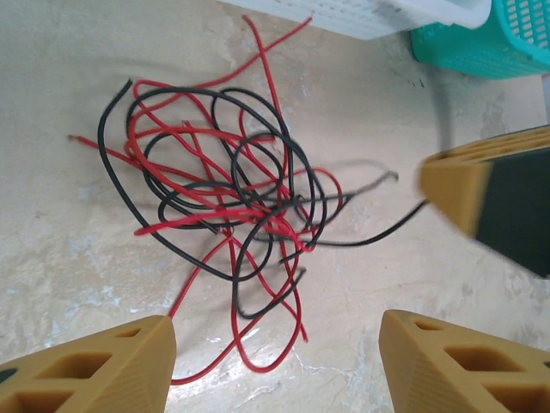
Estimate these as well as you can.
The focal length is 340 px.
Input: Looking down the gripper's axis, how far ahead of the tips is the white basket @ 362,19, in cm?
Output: That'd be 24.8 cm.
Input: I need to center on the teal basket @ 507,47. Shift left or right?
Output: Going by the photo, right.
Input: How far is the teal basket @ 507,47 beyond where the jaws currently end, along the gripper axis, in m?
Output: Around 0.266 m forward.
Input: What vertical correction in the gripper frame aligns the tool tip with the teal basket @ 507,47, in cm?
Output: The gripper should go 6.7 cm up.
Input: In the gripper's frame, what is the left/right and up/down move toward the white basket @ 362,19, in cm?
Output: You'd move 7.3 cm right and 8.9 cm up.
